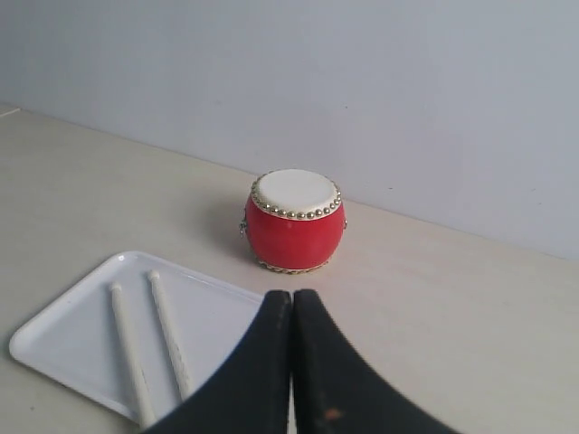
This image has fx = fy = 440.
**Question:** Which one is farther, camera-wise: pixel [490, 142] or the tray at [64, 331]?
**Answer:** pixel [490, 142]

**Question:** Distance of the tray at [64, 331] relative to pixel [275, 24]?
**Answer:** 0.487 m

**Question:** What is the distance between the camera and pixel [275, 24]?
**Answer:** 0.656 m

**Question:** In this photo, does pixel [573, 242] lie less than 0.3 m from the point the shot was taken from? Write 1 for yes and 0 for no.
**Answer:** 0

**Question:** Of pixel [305, 301] and pixel [130, 144], which one is farther from the camera?
**Answer:** pixel [130, 144]

**Question:** Say the depth of pixel [67, 29].
**Answer:** 0.827 m

**Question:** What's the camera depth reading for pixel [115, 351]?
**Answer:** 0.472 m

